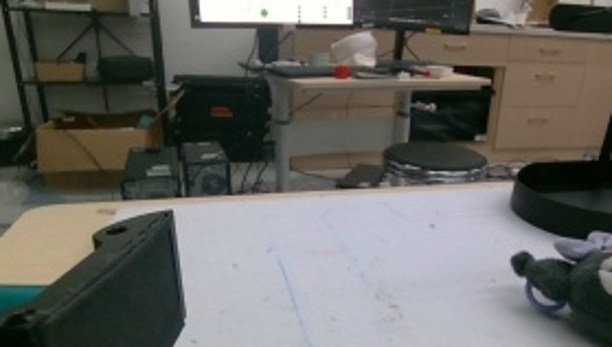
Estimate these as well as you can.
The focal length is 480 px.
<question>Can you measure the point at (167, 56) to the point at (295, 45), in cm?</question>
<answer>About 89.8 cm.</answer>
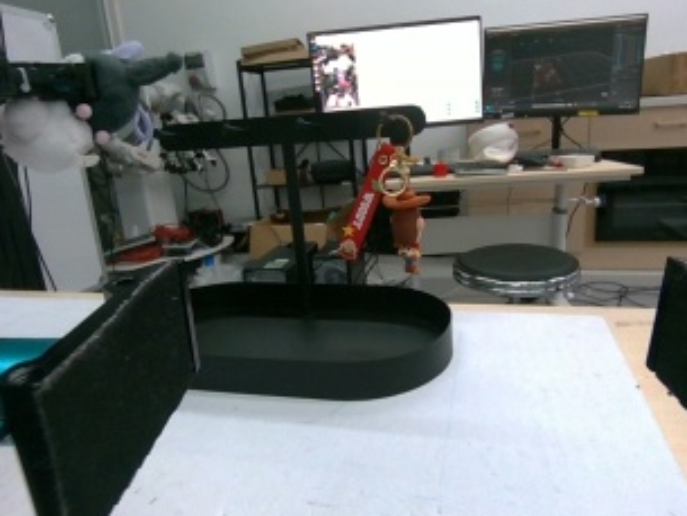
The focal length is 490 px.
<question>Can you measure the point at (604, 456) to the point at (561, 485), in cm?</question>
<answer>About 3.7 cm.</answer>
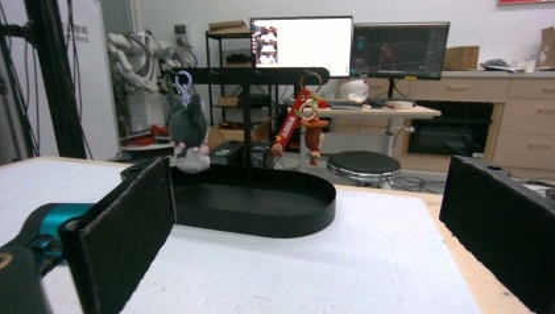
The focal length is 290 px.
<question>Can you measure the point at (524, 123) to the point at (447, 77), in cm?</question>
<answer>About 66.7 cm.</answer>
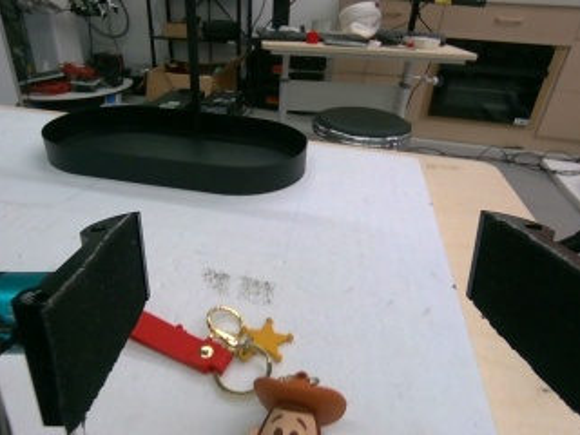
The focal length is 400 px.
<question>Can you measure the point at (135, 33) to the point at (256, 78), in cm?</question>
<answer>About 111.7 cm.</answer>
